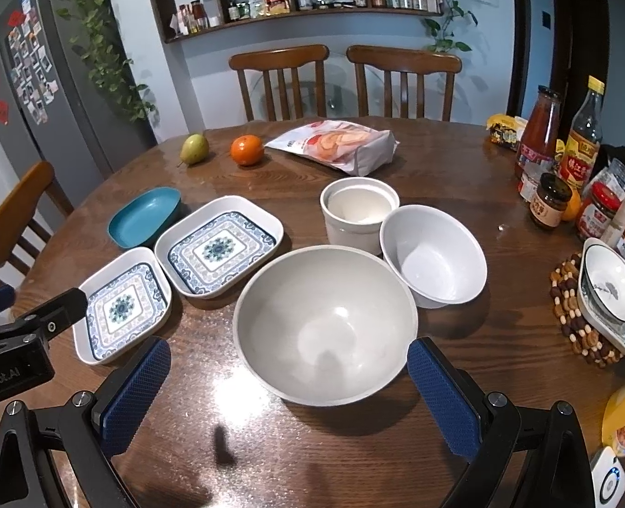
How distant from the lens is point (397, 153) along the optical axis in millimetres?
483

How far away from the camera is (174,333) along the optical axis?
10.58 inches

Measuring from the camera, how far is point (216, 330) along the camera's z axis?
27.1 centimetres

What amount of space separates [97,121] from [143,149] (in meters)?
0.375

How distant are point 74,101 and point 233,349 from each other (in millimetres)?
1310

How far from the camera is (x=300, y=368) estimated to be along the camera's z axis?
0.745 ft

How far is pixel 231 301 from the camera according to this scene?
29.5 centimetres

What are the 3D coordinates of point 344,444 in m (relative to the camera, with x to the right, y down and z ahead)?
(0.029, 0.151, 0.189)

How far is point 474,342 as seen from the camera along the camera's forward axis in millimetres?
236

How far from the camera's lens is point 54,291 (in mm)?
321

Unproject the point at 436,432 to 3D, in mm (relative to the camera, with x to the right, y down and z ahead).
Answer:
(107, 146, 185)

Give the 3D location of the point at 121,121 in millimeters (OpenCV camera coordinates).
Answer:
(-942, -680, 1072)

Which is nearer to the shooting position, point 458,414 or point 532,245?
point 458,414

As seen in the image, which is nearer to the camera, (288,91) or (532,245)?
(532,245)

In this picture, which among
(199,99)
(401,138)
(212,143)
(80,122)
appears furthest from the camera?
(199,99)

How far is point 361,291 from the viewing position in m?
0.255

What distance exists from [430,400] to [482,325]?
0.675 ft

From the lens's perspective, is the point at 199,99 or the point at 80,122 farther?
the point at 199,99

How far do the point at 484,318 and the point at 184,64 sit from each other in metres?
1.638

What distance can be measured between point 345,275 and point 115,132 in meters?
1.410

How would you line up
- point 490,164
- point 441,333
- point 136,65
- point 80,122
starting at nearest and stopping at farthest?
point 441,333
point 490,164
point 80,122
point 136,65

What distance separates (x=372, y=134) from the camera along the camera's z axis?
1.320ft

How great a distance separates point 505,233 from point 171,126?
1.556 metres
